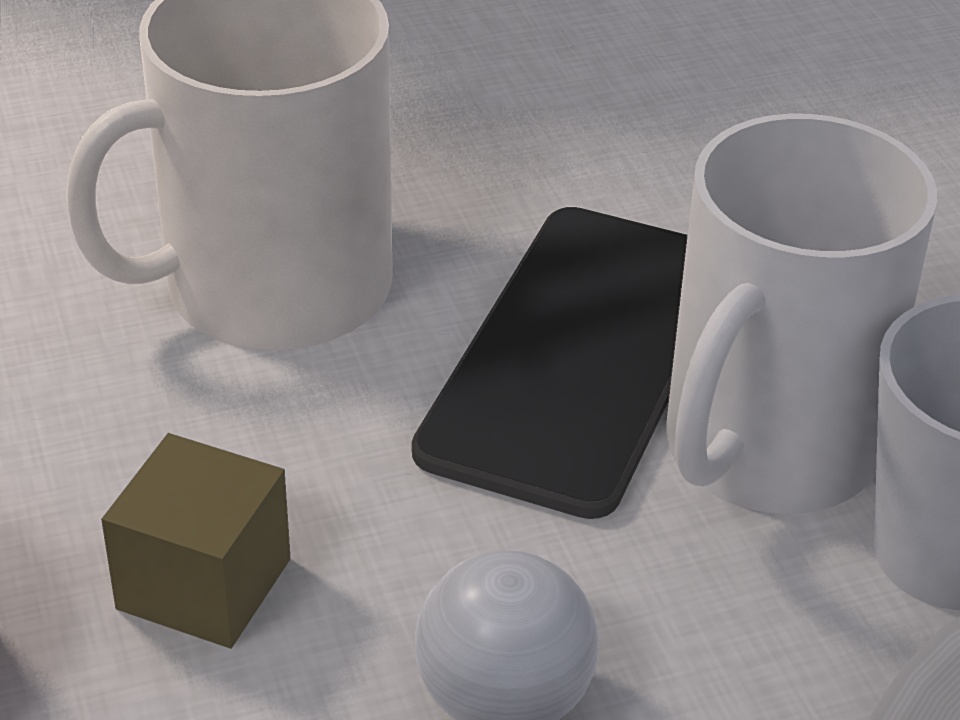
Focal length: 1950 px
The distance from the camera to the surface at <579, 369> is twenty-eight inches.
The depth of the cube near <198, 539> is twenty-three inches.
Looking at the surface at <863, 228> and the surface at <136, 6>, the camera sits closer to the surface at <863, 228>.
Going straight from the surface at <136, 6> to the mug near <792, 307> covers sixteen inches.
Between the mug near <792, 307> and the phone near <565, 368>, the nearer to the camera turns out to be the mug.
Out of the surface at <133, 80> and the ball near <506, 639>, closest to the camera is the ball near <506, 639>.
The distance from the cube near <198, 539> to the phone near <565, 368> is seven inches.
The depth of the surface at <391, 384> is twenty-eight inches.
